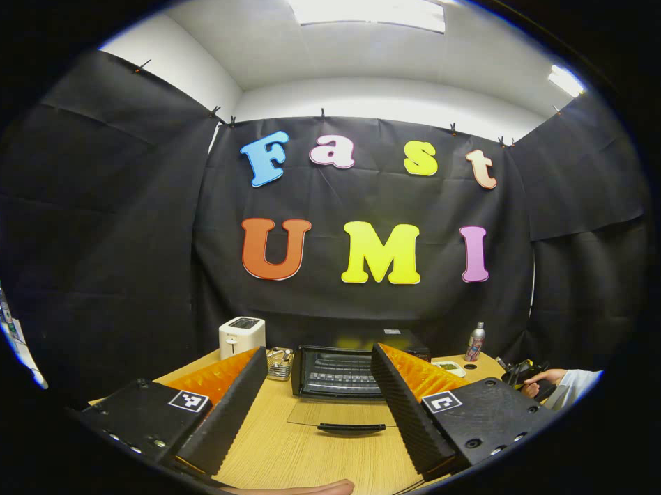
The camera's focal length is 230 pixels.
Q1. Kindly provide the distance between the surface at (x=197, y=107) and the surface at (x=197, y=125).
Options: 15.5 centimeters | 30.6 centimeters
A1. 15.5 centimeters

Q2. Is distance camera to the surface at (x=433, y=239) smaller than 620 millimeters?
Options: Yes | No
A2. No

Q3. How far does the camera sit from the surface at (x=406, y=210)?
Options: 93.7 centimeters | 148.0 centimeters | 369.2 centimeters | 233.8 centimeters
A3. 93.7 centimeters

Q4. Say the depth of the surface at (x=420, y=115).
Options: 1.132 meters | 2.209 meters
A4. 1.132 meters

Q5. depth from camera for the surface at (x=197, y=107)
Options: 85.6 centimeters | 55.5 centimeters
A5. 85.6 centimeters

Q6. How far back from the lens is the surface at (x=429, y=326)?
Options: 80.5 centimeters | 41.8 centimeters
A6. 80.5 centimeters

